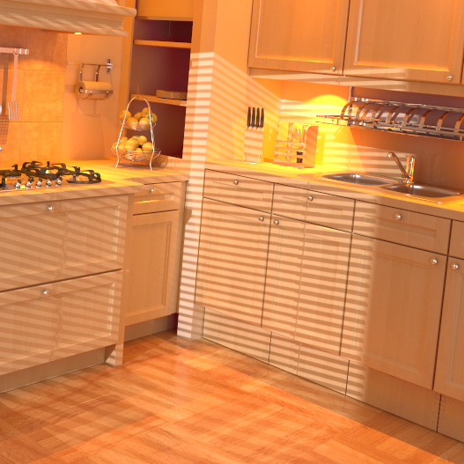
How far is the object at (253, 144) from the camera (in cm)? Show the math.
Edges: (254, 127), (252, 163)
Physical size ≈ 19.0 cm
Apparent size = √((254 − 252)² + (163 − 127)²) = 36 px
Focal length ≈ 780 px
Depth = focal length × physical size ÷ apparent size = 780 × 19.0 ÷ 36 = 411.7 cm
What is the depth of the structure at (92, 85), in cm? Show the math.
Edges: (74, 87), (112, 87)
Physical size ≈ 20.7 cm
Apparent size = 112 − 74 = 38 px
Depth = focal length × physical size ÷ apparent size = 780 × 20.7 ÷ 38 = 424.9 cm
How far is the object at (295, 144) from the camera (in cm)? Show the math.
Edges: (298, 123), (292, 166)
Physical size ≈ 22.9 cm
Apparent size = √((298 − 292)² + (166 − 123)²) = 43 px
Depth = focal length × physical size ÷ apparent size = 780 × 22.9 ÷ 43 = 415.4 cm
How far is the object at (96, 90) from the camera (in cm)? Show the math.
Edges: (74, 89), (113, 90)
Physical size ≈ 20.9 cm
Apparent size = √((113 − 74)² + (90 − 89)²) = 39 px
Depth = focal length × physical size ÷ apparent size = 780 × 20.9 ÷ 39 = 418.0 cm
